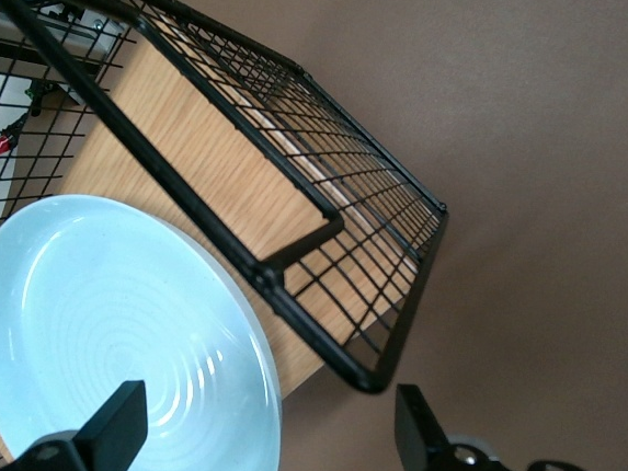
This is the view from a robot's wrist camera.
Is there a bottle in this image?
nope
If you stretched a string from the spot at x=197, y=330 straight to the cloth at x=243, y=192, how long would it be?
not in frame
From the camera's point of view, which is nearer: the plate at x=114, y=336 or the spot at x=543, y=399?
the plate at x=114, y=336
